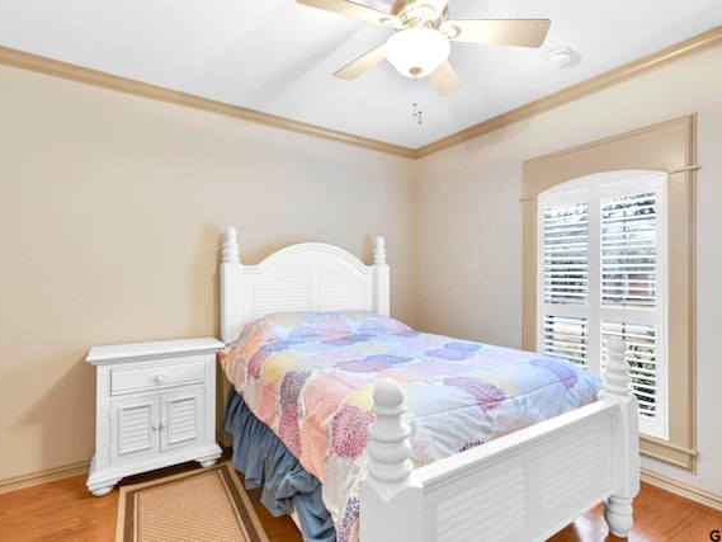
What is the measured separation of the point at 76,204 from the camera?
241cm

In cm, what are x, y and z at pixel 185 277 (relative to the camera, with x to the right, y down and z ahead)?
(-120, 4, 274)

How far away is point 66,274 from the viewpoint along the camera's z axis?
2374mm

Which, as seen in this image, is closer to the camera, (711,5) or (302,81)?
(711,5)

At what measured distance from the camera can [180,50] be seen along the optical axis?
87.1 inches

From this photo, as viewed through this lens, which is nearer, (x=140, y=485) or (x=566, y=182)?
(x=140, y=485)

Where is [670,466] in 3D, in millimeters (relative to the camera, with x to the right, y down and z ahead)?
(1693, 1068, 2153)

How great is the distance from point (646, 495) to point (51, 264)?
3.56 m

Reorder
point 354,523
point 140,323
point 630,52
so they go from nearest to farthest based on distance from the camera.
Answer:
point 354,523 → point 630,52 → point 140,323

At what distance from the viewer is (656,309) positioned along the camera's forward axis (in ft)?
7.32

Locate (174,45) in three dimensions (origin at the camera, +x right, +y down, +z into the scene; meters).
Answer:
(-1.01, -1.22, 2.17)

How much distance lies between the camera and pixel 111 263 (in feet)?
8.19

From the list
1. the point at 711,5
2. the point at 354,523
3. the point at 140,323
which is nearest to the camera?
the point at 354,523

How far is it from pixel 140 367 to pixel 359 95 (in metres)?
2.19

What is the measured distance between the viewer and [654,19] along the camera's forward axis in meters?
1.90

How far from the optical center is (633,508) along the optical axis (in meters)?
2.01

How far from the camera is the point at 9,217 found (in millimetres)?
2238

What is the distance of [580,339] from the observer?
2598mm

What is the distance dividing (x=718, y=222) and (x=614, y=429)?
3.93 ft

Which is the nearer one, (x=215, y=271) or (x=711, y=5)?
(x=711, y=5)

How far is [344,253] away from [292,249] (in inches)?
18.0

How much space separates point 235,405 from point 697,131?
312 cm

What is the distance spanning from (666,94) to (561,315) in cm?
142
